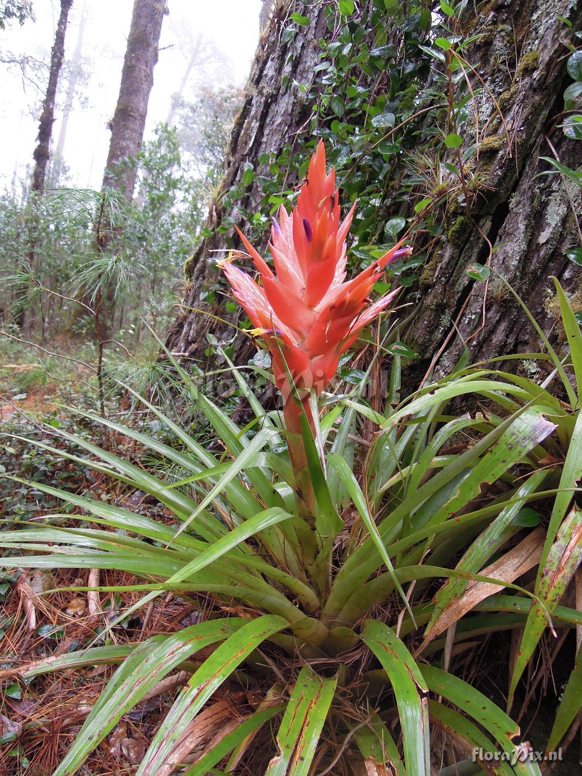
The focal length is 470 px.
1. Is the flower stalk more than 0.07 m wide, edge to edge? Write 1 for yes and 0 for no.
1
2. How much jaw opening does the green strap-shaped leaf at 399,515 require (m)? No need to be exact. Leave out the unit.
0.04
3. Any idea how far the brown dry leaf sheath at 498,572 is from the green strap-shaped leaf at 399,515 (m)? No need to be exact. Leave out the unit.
0.10
